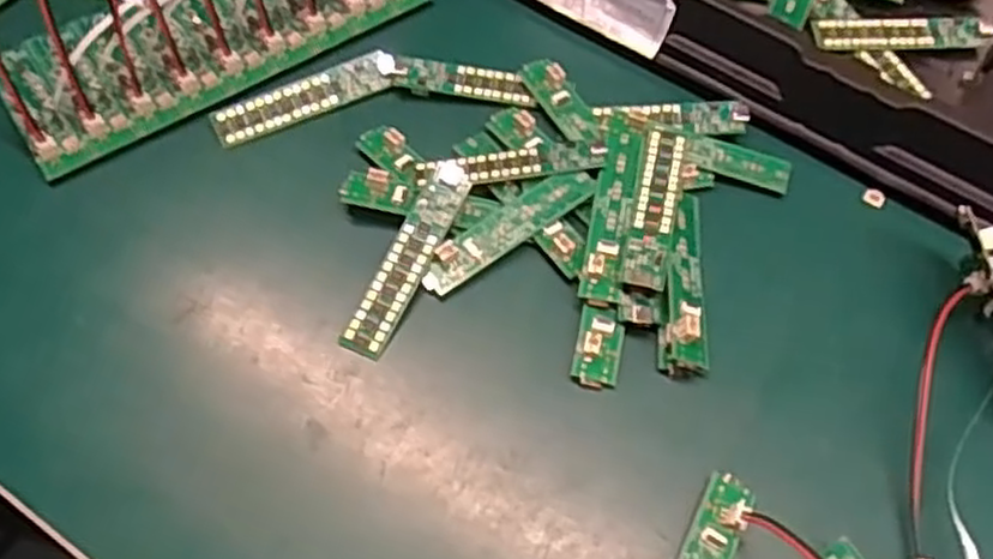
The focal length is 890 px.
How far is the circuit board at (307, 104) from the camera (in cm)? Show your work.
Edge pixels: (214, 132), (396, 64)
Actual size ≈ 8.9 cm
Size in the image = √((396 - 214)² + (132 - 64)²) = 194 px
Depth = focal length · actual size / size in the image = 890 · 8.9 / 194 = 40.8 cm
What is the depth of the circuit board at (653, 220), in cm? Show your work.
Edge pixels: (667, 130), (637, 286)
Actual size ≈ 6.7 cm
Size in the image = √((667 - 637)² + (286 - 130)²) = 159 px
Depth = focal length · actual size / size in the image = 890 · 6.7 / 159 = 37.5 cm
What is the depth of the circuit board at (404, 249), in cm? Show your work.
Edge pixels: (456, 160), (357, 353)
Actual size ≈ 8.9 cm
Size in the image = √((456 - 357)² + (353 - 160)²) = 217 px
Depth = focal length · actual size / size in the image = 890 · 8.9 / 217 = 36.5 cm
